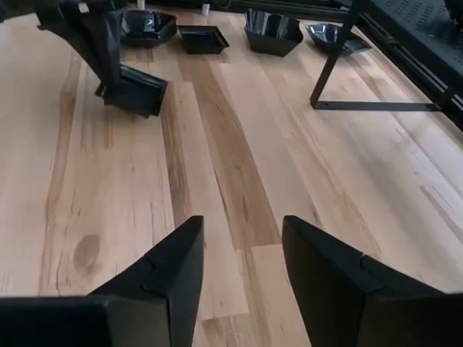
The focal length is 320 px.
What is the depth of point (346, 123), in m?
0.391
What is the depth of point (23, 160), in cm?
27.0
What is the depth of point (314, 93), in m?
0.394
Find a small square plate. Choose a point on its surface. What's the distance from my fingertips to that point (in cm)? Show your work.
Where the fingertips would meet: pixel (248, 227), depth ≈ 10.9 cm
Small square plate: pixel (204, 41), depth ≈ 44.2 cm
Forward = object depth - fingertip depth = 44.2 - 10.9 = 33.3 cm
Right of the fingertips ≈ -2.9 cm
Down from the fingertips ≈ -20.4 cm
Total distance = √(forward² + right² + down²) = √(33.3² + (-2.9)² + (-20.4)²) = 39.2 cm
